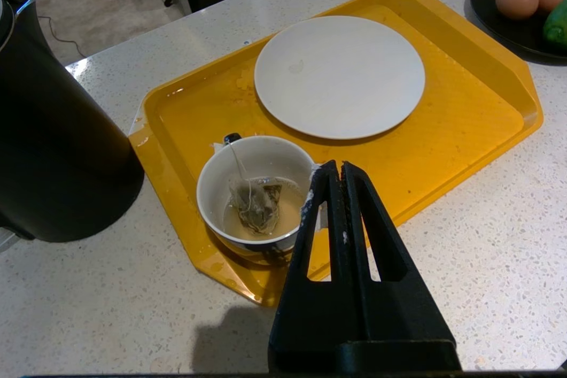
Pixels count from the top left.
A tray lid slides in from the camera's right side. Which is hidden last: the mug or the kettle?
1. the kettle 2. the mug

1

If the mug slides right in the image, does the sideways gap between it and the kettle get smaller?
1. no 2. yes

1

